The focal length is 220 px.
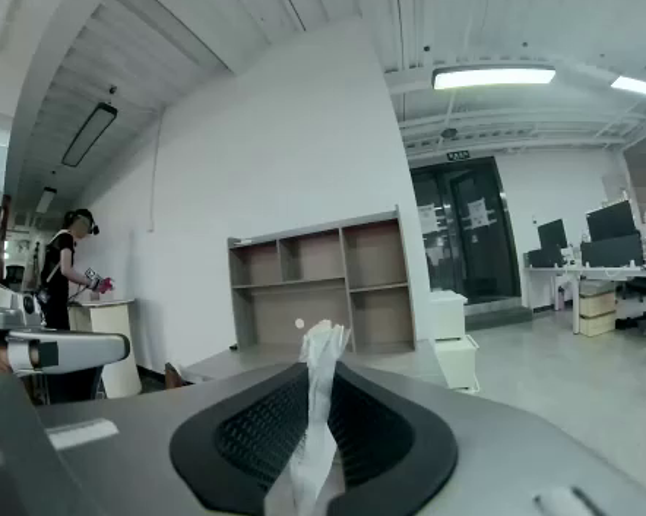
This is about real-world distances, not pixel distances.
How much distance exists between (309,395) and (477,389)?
1540 millimetres

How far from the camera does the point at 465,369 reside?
109.2cm

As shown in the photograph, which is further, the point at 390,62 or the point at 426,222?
the point at 426,222

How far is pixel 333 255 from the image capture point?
1.078 m

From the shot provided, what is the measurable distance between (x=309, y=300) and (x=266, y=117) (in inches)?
45.66

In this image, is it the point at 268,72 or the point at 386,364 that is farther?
the point at 268,72

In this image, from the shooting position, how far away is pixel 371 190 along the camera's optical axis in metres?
1.031

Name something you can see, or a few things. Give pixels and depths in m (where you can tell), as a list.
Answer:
- person (72, 269)
- thin wrinkled strip (323, 361): 0.099 m

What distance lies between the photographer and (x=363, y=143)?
3.451 ft

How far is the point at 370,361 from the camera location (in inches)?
30.95

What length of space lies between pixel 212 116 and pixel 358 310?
1736 millimetres

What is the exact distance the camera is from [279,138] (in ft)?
3.966

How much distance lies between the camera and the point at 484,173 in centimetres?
311.0

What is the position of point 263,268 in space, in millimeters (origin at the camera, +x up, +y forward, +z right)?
(-57, 1198, -328)

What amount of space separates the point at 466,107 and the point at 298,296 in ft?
9.758

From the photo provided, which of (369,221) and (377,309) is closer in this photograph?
(369,221)

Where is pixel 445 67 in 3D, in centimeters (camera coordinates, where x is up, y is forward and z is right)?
(145.4, 124.6, 93.3)

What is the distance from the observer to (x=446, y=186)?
3351mm
